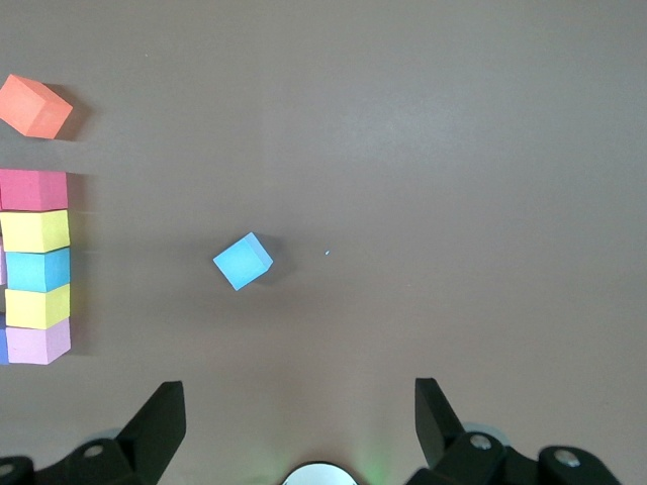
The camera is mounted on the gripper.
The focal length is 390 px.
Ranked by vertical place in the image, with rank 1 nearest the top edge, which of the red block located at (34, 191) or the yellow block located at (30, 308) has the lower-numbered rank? the red block
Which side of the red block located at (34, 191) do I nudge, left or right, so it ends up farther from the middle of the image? right
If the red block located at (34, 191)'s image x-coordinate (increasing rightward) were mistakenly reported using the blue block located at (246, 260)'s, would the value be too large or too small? too large
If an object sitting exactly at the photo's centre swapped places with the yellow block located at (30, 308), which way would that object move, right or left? left
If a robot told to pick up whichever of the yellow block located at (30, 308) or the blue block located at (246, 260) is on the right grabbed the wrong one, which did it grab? the yellow block
